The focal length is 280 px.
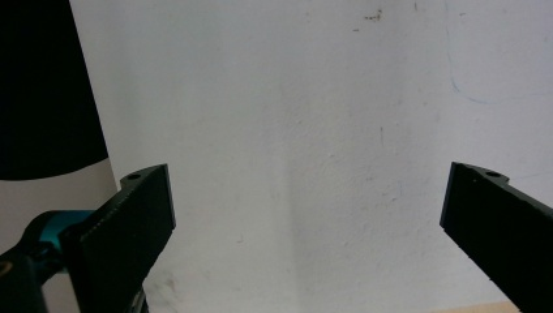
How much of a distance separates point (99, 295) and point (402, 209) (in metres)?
0.244

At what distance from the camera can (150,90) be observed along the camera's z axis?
23.5cm

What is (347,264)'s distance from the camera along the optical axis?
260 mm

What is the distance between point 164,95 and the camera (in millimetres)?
236

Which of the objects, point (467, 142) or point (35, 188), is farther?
point (35, 188)

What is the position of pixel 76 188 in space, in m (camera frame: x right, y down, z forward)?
(-0.199, 0.032, 0.281)

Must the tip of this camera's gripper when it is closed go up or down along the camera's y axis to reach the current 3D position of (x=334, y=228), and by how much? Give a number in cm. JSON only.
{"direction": "down", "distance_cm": 5.9}

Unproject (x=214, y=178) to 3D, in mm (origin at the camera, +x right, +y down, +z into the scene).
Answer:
(-53, 19, 247)

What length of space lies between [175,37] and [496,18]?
25.9cm

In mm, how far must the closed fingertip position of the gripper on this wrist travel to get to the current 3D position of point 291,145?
132

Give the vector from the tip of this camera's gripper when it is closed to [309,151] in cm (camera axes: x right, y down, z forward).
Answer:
(2.0, -1.0, 13.2)

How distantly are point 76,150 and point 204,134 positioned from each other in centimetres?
12.3

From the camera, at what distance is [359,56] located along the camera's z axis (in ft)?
0.759

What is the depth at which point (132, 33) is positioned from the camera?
228 mm

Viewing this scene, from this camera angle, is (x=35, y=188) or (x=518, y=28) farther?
(x=35, y=188)

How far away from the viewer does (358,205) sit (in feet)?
0.825

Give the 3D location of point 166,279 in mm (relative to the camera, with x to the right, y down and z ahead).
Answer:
(-101, 114, 259)

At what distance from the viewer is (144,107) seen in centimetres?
23.7

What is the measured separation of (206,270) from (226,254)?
0.024m

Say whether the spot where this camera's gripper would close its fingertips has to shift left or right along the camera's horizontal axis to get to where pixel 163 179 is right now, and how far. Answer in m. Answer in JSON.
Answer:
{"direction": "left", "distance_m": 0.047}

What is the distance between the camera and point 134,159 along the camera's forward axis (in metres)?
0.243

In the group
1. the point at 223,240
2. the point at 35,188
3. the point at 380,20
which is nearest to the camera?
the point at 380,20

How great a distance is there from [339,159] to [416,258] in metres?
0.119

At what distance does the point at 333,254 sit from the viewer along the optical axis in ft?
0.847

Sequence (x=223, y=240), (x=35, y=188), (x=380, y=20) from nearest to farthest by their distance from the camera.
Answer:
(x=380, y=20) < (x=223, y=240) < (x=35, y=188)

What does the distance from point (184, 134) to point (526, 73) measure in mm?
291
